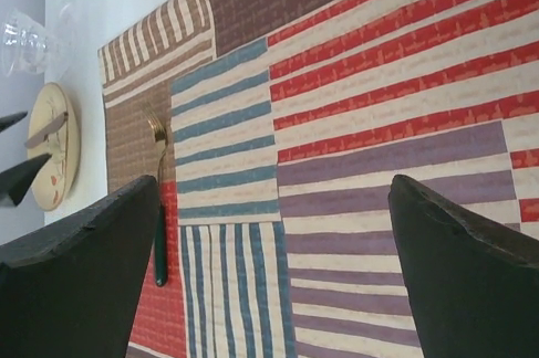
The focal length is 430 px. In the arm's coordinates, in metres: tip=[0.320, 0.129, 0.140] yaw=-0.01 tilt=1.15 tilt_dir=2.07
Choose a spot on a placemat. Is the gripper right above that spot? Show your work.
Placemat: at (423, 25)
Spot straight below the gripper: (446, 169)
Gap right in the image ≈ -0.013 m
Gap up in the image ≈ 0.083 m
Image right, in the arm's axes = (cos(yaw), sin(yaw)) = (cos(-0.01), sin(-0.01)) = (1.000, -0.010)
Image up, in the arm's axes = (-sin(yaw), cos(yaw)) = (0.010, 1.000)
Move = gap right × image right + gap up × image up = -0.013 × (1.000, -0.010) + 0.083 × (0.010, 1.000) = (-0.012, 0.083) m
Target = tip + move = (0.320, 0.129) + (-0.012, 0.083) = (0.308, 0.212) m
Length of the move = √((-0.012)² + 0.083²) = 0.084 m
Lined up (within 0.02 m)? 0.084 ≥ 0.02, so no
